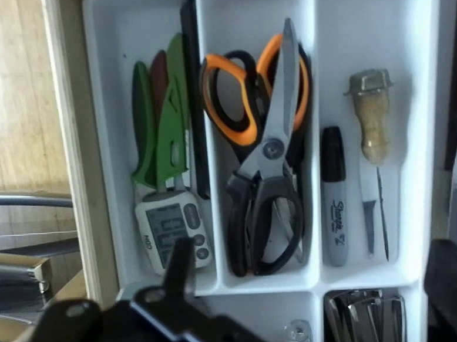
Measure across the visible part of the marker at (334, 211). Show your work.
Actual span ≈ 13.6 cm
Opposite edges: (331, 126), (336, 265)
Apparent span = √((336 - 331)² + (265 - 126)²) = 139 px
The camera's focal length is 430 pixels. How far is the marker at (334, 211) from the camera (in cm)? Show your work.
Depth = focal length · actual span / apparent span = 430 · 13.6 / 139 = 42.1 cm
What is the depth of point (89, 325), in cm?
10.1
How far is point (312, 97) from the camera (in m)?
0.363
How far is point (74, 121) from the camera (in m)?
0.340
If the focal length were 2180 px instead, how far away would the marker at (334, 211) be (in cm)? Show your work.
Depth = focal length · actual span / apparent span = 2180 · 13.6 / 139 = 213.3 cm
